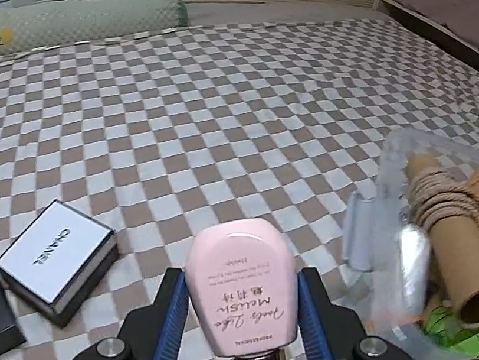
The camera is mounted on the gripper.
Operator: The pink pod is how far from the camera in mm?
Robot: 107 mm
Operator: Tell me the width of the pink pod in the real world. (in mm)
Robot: 33 mm
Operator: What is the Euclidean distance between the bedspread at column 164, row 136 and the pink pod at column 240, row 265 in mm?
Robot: 505 mm
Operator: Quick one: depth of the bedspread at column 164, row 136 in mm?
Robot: 587 mm
